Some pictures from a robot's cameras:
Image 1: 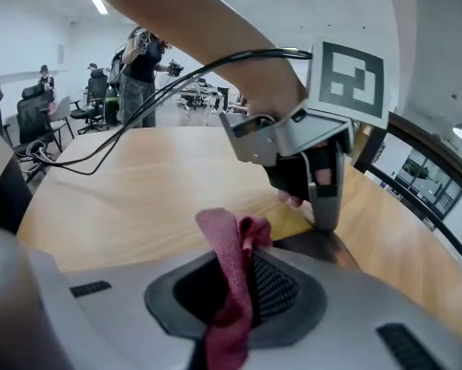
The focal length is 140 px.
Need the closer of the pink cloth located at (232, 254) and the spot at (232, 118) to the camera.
pink cloth located at (232, 254)
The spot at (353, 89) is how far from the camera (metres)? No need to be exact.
0.07
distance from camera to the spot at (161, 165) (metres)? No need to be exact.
0.21
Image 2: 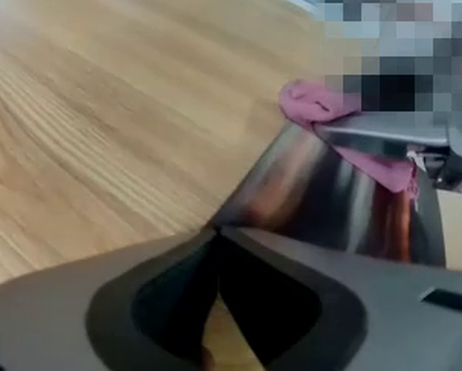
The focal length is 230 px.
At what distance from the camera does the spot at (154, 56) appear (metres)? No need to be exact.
0.18
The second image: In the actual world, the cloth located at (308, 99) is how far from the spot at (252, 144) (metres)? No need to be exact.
0.06
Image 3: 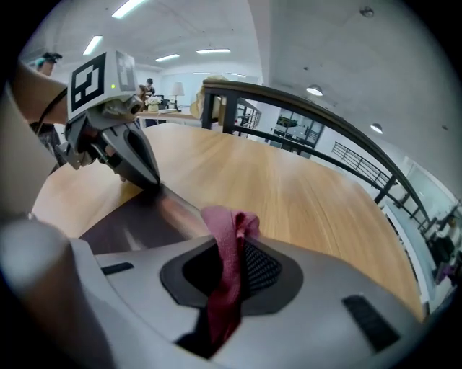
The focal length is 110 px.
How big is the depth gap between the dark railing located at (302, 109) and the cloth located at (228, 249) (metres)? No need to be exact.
0.34
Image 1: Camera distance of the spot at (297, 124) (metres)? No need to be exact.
0.10
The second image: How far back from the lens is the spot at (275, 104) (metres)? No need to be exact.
0.21
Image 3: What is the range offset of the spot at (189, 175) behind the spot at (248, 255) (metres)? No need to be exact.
0.11
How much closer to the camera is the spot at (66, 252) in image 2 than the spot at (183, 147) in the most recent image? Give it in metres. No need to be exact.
0.20
